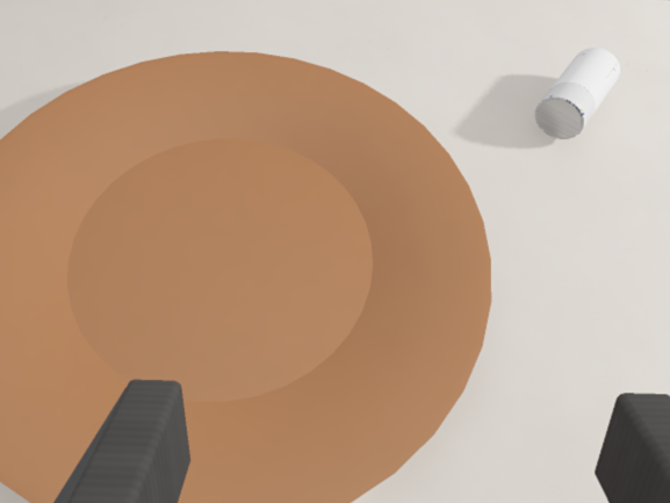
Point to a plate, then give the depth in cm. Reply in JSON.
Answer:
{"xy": [213, 285], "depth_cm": 24.2}

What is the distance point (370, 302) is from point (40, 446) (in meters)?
0.133

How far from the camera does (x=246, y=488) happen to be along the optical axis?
0.193 meters

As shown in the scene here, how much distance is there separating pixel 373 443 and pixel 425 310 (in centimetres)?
5.9

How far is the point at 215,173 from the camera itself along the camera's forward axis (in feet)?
0.891

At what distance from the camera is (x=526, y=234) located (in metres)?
0.272

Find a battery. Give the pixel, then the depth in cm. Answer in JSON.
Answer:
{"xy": [577, 93], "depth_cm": 28.7}

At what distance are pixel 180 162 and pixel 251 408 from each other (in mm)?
126

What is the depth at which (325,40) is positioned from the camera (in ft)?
1.089

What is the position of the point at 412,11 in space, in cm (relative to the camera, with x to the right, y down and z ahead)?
(4.9, -15.0, 35.2)

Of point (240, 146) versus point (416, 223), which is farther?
point (240, 146)

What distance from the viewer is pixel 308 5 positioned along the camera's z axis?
0.347 metres

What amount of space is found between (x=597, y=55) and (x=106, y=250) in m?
0.268

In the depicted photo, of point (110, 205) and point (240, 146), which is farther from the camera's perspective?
point (240, 146)

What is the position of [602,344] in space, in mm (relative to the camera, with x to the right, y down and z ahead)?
(115, 40, 246)

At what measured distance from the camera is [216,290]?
24.0 cm

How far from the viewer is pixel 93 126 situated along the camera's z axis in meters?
0.270

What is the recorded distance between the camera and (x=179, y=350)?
22.6cm
